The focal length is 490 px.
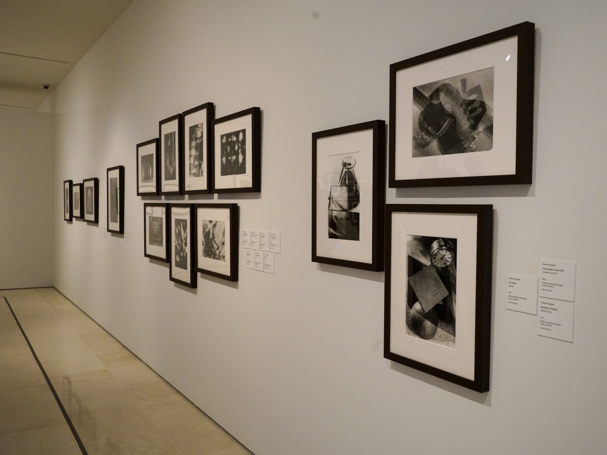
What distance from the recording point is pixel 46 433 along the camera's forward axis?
332cm

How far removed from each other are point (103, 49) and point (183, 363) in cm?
409

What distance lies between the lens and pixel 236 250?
3.15 meters

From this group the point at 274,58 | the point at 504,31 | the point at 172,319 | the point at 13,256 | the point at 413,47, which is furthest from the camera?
the point at 13,256

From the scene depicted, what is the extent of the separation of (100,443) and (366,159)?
251 centimetres

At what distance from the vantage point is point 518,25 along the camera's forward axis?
1.45 m

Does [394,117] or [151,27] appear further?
[151,27]

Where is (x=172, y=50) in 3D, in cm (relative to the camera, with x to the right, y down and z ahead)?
(-107, -145, 408)

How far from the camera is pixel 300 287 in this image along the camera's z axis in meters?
2.56

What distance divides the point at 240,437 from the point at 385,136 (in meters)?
2.17

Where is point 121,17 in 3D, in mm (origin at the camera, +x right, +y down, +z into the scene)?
(-1933, -2239, 5300)

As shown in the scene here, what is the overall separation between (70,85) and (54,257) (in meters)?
3.49

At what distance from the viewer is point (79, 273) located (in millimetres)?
7402

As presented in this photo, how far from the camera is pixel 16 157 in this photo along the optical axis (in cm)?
928

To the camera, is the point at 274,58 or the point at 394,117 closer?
the point at 394,117

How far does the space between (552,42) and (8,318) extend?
7.36 m

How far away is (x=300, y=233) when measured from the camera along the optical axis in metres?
2.56

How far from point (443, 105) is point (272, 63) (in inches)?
53.0

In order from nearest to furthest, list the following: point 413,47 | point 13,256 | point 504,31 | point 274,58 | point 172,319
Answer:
1. point 504,31
2. point 413,47
3. point 274,58
4. point 172,319
5. point 13,256

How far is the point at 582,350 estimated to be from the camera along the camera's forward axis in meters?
1.36

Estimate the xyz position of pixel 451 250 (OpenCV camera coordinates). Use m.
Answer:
(0.51, 0.08, 1.69)

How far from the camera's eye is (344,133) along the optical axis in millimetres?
2163
